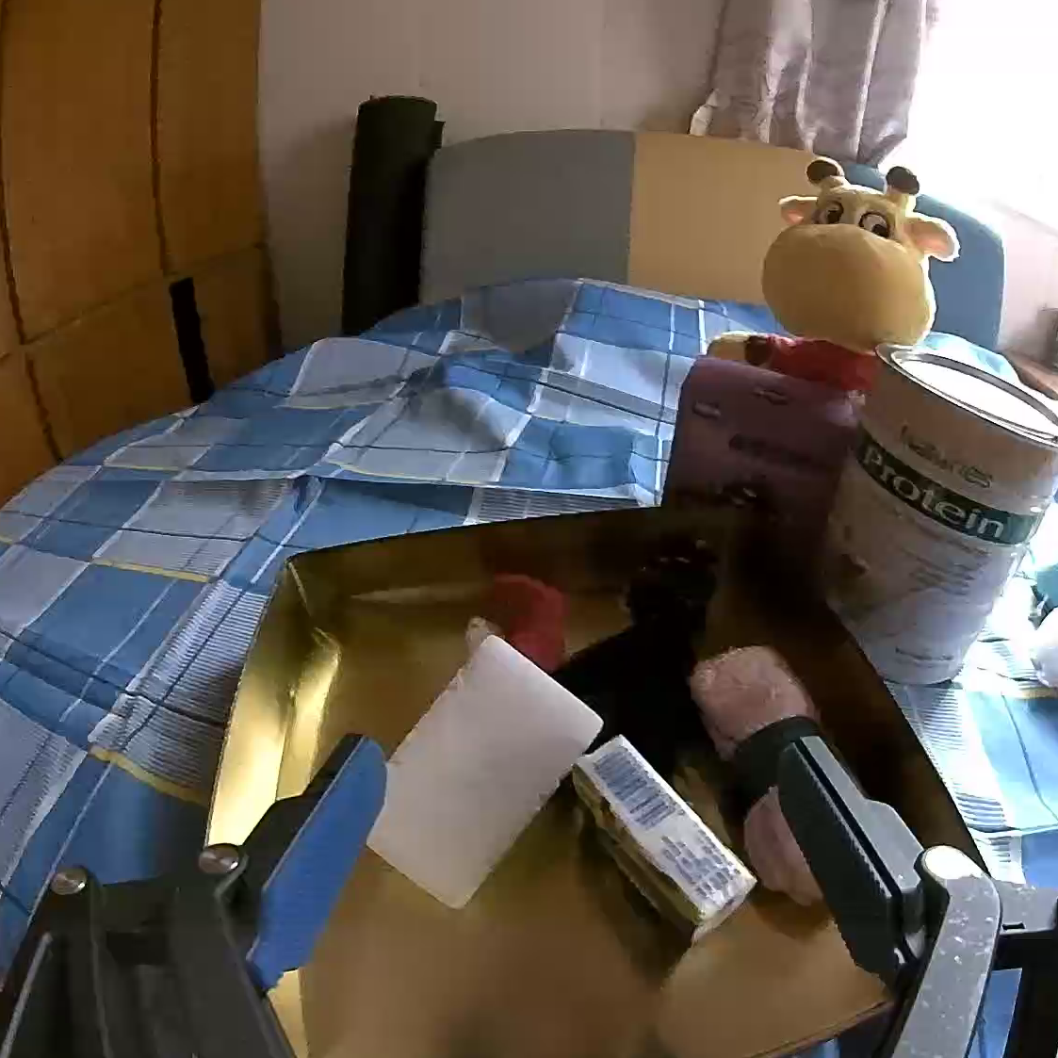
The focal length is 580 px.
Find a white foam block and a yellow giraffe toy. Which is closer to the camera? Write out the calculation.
White foam block: at (481, 781), depth ≈ 20.3 cm
Yellow giraffe toy: at (853, 270), depth ≈ 25.9 cm
Compare the depths: 20.3 < 25.9
Answer: white foam block
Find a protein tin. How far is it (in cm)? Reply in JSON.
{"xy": [942, 515], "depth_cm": 23.7}
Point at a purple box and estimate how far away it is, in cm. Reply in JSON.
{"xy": [760, 436], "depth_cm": 31.6}
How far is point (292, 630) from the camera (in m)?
0.290
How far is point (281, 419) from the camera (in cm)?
57.1
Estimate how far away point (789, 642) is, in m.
0.299
